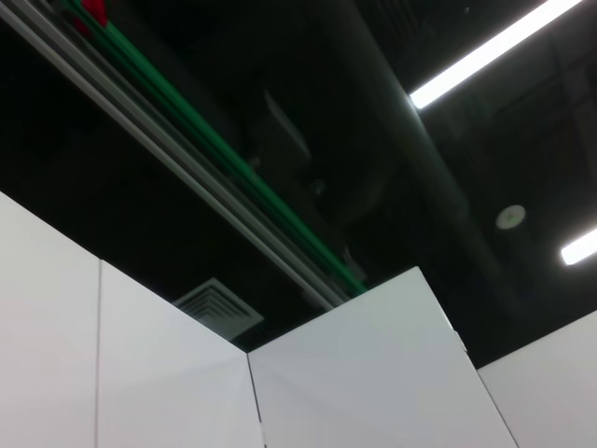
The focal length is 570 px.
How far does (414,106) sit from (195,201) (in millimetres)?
1300

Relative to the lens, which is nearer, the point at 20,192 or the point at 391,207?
the point at 20,192

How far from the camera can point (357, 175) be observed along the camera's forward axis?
10.729 ft

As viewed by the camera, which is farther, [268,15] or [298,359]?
[268,15]

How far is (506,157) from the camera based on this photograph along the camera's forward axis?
3651 mm

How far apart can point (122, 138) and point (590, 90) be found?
2.688m

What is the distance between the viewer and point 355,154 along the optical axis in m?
3.140

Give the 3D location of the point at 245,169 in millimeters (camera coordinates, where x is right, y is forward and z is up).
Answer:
(-228, 2781, 281)

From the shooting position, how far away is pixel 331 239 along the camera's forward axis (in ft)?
11.821

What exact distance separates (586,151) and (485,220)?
0.769 meters

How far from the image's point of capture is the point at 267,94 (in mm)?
2659

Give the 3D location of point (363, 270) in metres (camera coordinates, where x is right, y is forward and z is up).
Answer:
(0.496, 3.967, -0.305)

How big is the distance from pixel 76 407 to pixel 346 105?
7.749ft

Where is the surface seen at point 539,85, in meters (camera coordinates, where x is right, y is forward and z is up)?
(1.427, 3.314, 0.817)

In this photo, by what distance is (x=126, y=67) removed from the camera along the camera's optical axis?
2.208 m

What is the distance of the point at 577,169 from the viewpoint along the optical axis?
3870mm

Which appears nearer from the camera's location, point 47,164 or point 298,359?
point 298,359

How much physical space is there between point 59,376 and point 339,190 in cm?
268.0

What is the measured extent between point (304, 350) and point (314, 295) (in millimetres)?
2303

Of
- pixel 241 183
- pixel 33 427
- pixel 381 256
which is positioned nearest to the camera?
pixel 33 427

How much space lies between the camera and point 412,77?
3.004m

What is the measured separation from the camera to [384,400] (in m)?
1.003

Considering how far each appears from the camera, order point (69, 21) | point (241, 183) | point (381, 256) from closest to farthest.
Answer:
1. point (69, 21)
2. point (241, 183)
3. point (381, 256)
